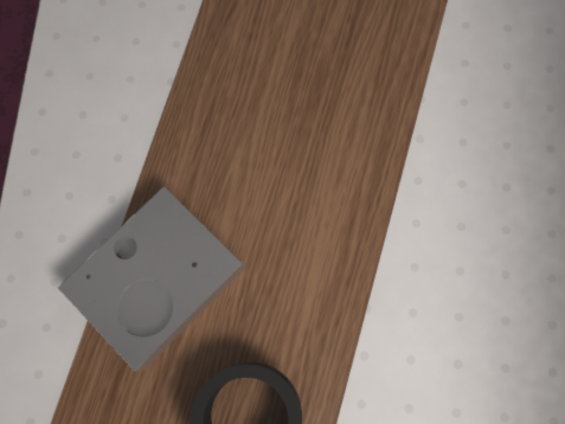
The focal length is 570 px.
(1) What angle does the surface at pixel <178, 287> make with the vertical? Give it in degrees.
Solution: 90
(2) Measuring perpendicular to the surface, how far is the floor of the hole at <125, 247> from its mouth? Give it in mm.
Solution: 16
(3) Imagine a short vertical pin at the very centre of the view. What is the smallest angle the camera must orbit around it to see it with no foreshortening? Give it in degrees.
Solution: 77
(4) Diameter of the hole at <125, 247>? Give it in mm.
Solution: 23
